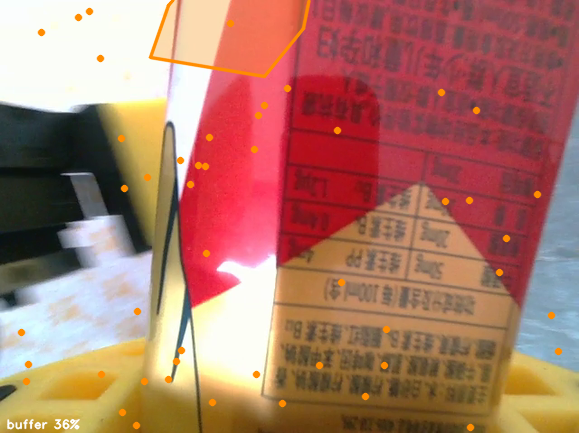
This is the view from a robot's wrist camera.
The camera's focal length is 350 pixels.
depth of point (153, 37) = 64.7 centimetres
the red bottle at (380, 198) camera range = 4.8 centimetres
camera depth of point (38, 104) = 56.9 centimetres
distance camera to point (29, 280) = 11.7 centimetres
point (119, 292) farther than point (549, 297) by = 42.0 centimetres
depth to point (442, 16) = 4.7 centimetres
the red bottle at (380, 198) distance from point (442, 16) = 2.6 centimetres
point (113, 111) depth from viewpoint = 13.1 centimetres
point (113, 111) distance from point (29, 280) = 6.6 centimetres
